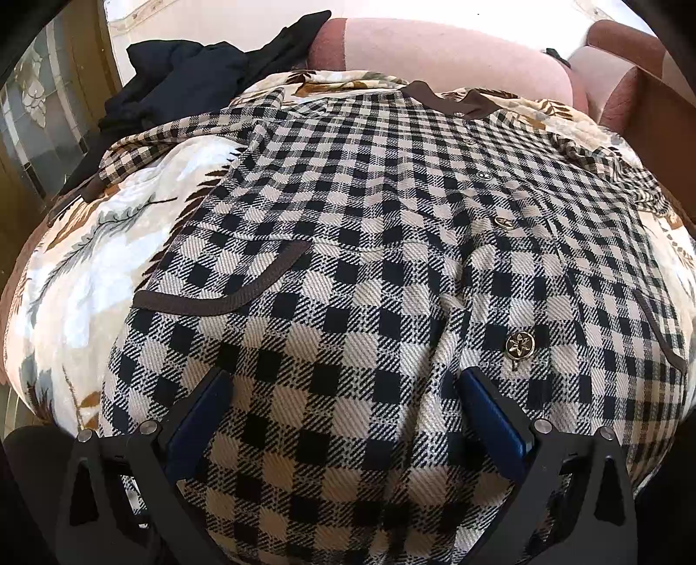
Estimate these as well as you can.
**Is the checked jacket at (370, 244) nearer the camera than the surface at (212, 132), or is it the reverse?**
The checked jacket at (370, 244), I think.

**Is the surface at (275, 400) nearer the camera than the surface at (258, 138), or is it the reverse?**
The surface at (275, 400), I think.

**Is the surface at (359, 84) nearer the camera than the surface at (403, 188), or is it the reverse?**
The surface at (403, 188), I think.

